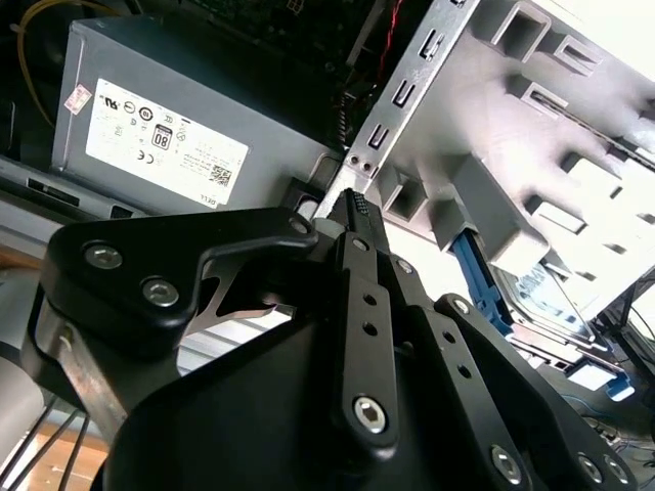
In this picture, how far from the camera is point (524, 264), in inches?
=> 10.0 in
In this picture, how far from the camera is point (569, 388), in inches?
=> 65.9 in
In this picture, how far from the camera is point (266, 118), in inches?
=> 7.8 in
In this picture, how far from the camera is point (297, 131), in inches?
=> 8.0 in
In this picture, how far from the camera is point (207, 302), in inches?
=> 3.7 in
